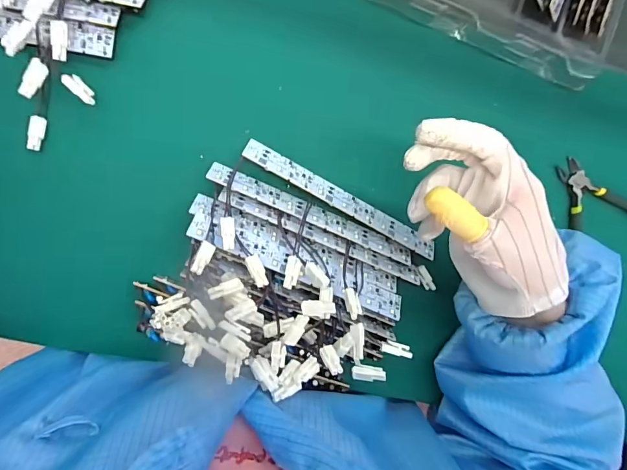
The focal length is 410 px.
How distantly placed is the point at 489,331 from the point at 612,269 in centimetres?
10.0

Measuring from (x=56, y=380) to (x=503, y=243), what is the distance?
0.340 m

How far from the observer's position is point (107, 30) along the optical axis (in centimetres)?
32.2

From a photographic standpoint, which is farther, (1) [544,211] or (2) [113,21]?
(2) [113,21]

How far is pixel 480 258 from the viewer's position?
26.8cm

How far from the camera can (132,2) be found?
1.031ft

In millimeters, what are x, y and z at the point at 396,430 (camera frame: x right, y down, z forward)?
(74, 176, 369)

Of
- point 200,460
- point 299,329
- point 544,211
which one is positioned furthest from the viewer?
point 299,329

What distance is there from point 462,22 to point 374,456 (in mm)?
370

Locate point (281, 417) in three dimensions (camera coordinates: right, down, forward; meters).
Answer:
(-0.022, 0.124, 0.277)

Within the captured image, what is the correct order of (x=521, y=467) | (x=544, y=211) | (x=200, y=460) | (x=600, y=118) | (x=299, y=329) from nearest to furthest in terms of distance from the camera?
1. (x=200, y=460)
2. (x=544, y=211)
3. (x=299, y=329)
4. (x=521, y=467)
5. (x=600, y=118)

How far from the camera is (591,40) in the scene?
0.384 metres

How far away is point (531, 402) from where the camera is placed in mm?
345

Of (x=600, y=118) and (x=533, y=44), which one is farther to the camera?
(x=600, y=118)

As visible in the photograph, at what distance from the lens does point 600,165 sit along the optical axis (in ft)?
2.010

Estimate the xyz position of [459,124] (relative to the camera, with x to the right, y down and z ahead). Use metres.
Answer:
(0.096, -0.072, 0.269)

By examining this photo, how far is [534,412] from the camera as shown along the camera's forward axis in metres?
0.345

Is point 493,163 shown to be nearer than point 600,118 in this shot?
Yes

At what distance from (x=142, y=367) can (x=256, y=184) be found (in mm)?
183

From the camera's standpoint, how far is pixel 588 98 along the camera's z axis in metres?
0.616

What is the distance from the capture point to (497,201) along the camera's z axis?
0.270m

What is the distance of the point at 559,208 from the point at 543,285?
18.7cm

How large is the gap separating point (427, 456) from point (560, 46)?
379mm
